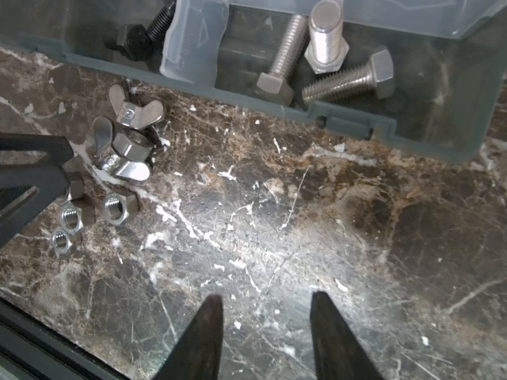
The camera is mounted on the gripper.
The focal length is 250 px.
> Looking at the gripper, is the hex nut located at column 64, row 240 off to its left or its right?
left
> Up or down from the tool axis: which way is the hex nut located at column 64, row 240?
down
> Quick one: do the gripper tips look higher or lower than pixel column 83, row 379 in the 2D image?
higher
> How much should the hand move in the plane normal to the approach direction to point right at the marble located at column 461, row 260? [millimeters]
right 118; down 26
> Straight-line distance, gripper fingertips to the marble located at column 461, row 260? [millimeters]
129
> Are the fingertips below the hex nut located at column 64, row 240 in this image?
yes
